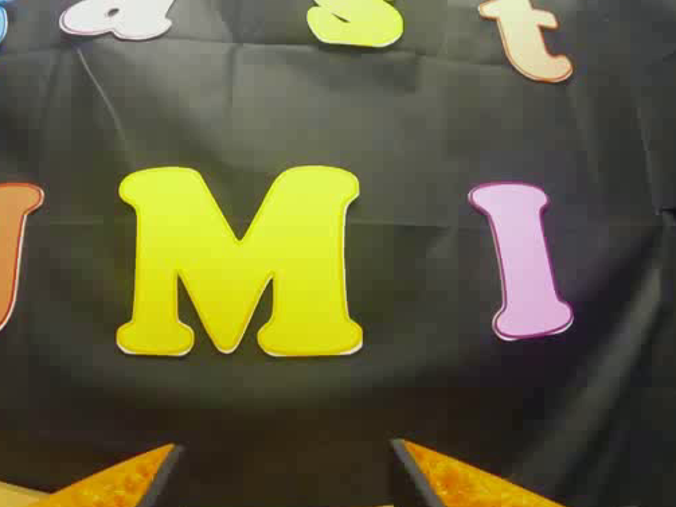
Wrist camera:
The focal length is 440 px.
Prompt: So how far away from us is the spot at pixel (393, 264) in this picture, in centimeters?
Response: 63.9

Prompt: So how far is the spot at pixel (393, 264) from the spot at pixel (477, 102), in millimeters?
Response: 410

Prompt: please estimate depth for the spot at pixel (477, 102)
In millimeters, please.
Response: 756

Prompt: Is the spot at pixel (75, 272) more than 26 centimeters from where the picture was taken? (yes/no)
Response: yes

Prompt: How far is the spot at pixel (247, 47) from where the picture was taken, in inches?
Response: 27.1

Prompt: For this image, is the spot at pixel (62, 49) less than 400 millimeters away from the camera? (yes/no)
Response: no

